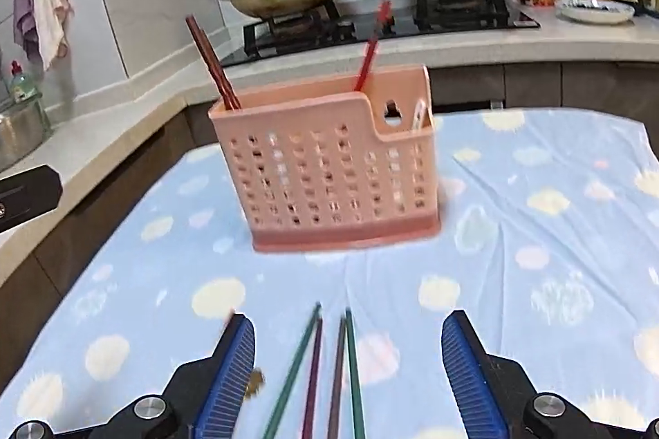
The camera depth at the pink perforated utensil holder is 0.365 metres.
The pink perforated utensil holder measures 0.184 metres across.
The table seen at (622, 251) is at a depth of 0.324 metres.
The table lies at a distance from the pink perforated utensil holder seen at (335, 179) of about 0.265 metres.
